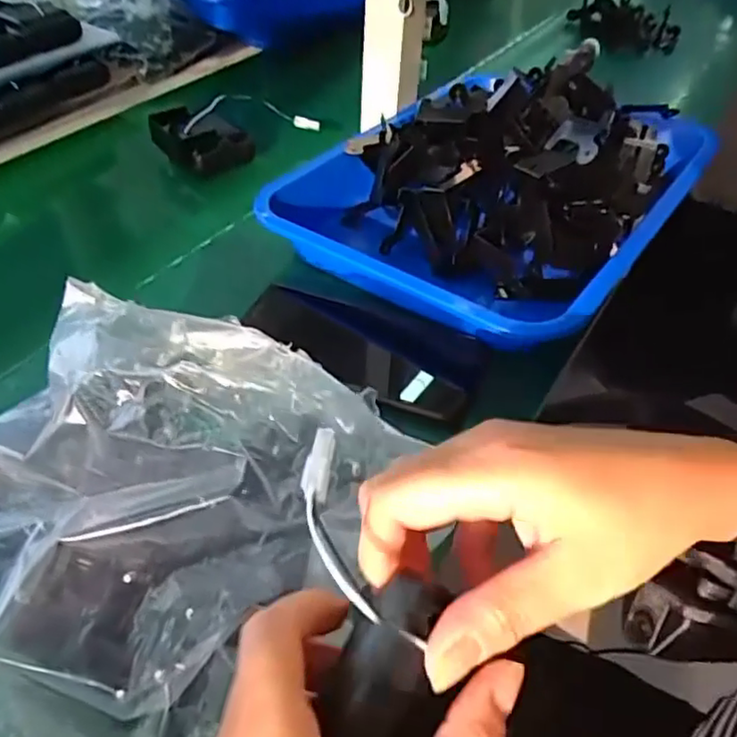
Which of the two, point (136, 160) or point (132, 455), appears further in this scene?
point (136, 160)

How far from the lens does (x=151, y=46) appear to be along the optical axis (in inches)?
28.80

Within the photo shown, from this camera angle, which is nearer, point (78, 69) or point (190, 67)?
point (78, 69)

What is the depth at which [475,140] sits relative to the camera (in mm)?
559

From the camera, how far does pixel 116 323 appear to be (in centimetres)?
31.2

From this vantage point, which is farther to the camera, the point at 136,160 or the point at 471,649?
the point at 136,160

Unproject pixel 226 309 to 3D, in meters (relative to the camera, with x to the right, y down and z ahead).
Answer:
(-0.138, -0.058, 0.614)

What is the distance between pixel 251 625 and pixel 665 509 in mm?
147

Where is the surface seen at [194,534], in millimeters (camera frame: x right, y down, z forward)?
(-72, 69, 263)

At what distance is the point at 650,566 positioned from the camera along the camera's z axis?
0.711 ft

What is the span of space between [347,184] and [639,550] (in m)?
0.416

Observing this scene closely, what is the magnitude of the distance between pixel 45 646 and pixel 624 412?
1139 millimetres

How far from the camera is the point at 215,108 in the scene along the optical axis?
24.50 inches

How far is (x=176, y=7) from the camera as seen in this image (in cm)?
75.9

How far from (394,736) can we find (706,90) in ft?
4.818

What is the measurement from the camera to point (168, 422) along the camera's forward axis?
0.262 m

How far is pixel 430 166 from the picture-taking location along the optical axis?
53.7 centimetres

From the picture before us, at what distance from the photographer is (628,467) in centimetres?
22.1

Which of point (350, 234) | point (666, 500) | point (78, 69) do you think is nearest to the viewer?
point (666, 500)

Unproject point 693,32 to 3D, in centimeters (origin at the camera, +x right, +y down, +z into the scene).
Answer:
(59.8, -61.7, 116.3)

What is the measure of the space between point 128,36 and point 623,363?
761 mm

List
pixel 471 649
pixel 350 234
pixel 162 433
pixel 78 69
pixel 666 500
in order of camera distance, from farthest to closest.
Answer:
1. pixel 78 69
2. pixel 350 234
3. pixel 162 433
4. pixel 666 500
5. pixel 471 649

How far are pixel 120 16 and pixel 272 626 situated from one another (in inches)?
30.51
